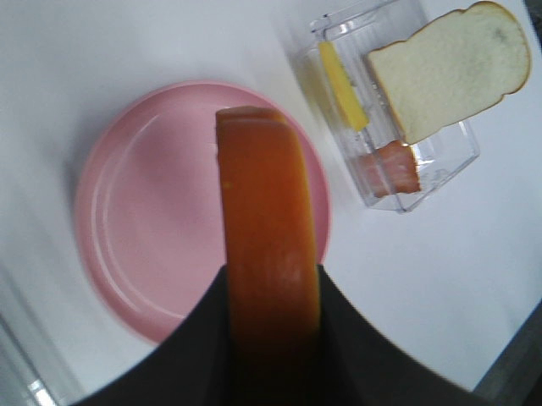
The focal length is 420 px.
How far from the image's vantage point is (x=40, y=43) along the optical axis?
1.011 feet

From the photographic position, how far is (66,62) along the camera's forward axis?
0.315 m

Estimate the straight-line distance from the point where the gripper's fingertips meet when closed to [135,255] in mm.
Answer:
222

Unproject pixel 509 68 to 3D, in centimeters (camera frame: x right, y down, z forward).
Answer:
(22.8, -11.1, 40.1)

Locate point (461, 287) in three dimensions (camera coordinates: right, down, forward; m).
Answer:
(0.226, 0.120, 0.494)

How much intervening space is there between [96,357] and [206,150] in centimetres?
17.6

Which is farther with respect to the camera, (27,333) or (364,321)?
(27,333)

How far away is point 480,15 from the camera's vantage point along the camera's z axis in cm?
39.6

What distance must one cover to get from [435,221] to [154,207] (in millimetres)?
322

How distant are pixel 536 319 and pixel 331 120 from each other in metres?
0.403

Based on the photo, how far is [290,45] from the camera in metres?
0.409

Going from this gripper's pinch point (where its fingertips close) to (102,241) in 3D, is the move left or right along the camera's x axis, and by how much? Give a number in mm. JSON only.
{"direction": "left", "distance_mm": 122}

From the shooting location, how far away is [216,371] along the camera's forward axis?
2.74 inches

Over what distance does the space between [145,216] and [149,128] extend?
0.069 metres

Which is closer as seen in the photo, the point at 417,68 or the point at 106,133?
the point at 106,133

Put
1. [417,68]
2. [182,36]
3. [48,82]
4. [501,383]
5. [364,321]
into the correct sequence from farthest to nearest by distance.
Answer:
[501,383] > [417,68] > [182,36] > [48,82] > [364,321]

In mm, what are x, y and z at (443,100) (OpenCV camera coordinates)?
(176, -85, 424)

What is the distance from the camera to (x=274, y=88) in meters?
0.396

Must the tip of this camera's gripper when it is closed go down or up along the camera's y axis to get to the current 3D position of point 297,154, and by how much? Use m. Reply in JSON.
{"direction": "up", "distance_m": 0.038}

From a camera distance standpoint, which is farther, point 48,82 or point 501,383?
point 501,383

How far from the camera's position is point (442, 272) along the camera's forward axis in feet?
1.576

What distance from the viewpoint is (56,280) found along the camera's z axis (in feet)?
0.973

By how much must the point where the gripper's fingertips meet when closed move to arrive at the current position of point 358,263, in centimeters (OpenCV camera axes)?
(9.1, 4.8, 30.3)

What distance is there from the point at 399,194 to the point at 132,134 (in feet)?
0.785

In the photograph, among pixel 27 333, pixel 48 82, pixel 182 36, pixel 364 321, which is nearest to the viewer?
pixel 364 321

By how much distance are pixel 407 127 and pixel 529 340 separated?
1.120ft

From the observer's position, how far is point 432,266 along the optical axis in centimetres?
47.4
